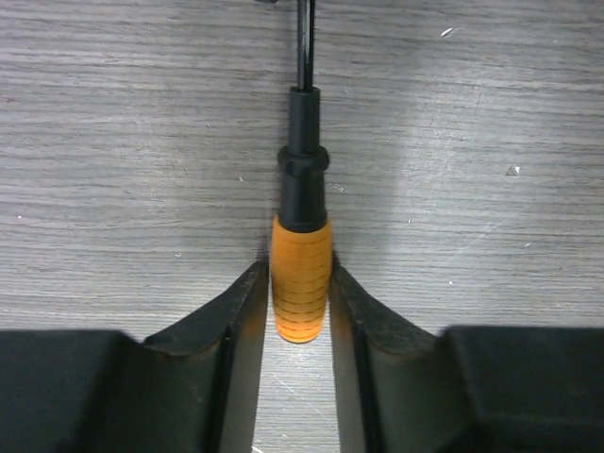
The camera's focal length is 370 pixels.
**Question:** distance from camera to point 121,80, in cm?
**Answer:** Looks like 11 centimetres.

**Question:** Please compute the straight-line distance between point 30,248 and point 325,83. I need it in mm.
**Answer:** I get 128 millimetres.

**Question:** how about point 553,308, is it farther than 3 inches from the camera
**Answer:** Yes

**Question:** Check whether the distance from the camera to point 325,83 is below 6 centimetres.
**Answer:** No

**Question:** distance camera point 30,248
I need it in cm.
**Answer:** Its depth is about 14 centimetres.

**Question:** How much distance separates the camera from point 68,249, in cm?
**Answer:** Roughly 14 centimetres from the viewpoint.

